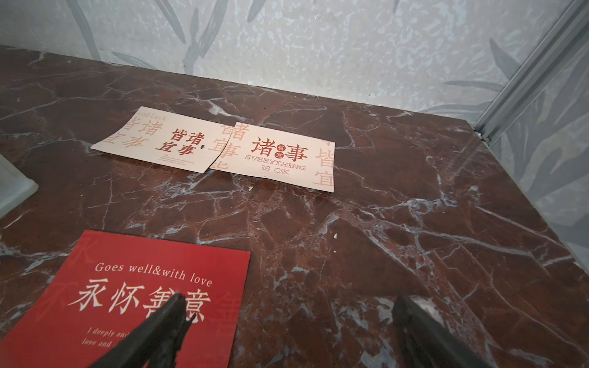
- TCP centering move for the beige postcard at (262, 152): Left 1.4 inches, then up 0.0 inches.
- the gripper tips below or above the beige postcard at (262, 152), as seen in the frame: Below.
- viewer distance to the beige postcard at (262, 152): 10.8 inches.
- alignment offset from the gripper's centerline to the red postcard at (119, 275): Left 5.3 inches, then down 1.8 inches.
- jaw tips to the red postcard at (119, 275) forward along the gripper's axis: 2.1 inches.
